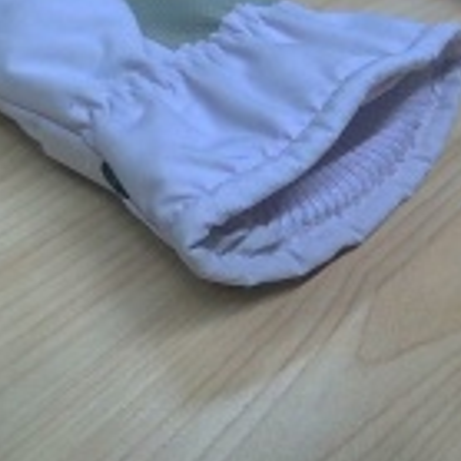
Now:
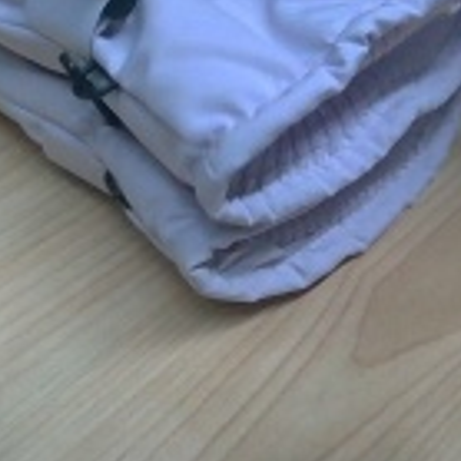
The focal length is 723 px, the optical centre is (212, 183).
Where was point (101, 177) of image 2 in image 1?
[104, 178]
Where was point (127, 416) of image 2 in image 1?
[130, 416]
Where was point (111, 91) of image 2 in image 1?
moved
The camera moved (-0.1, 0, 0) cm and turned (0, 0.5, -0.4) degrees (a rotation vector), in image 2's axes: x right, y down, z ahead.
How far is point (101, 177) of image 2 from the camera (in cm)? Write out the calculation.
Same point in image 1: (104, 178)
Lens distortion: small
With the camera's turn undone = (104, 178) rotated by (0, -0.5, 0.4) degrees = (98, 177)
Parallax in x = 98 - 101 = -3 px, too small to triangulate
Estimated depth ~ 18.7 cm
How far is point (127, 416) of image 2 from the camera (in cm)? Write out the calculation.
Same point in image 1: (130, 416)
Lens distortion: small
With the camera's turn undone = (130, 416) rotated by (0, -0.5, 0.4) degrees = (122, 416)
Parallax in x = 122 - 127 = -5 px, too small to triangulate
Estimated depth ~ 14.5 cm
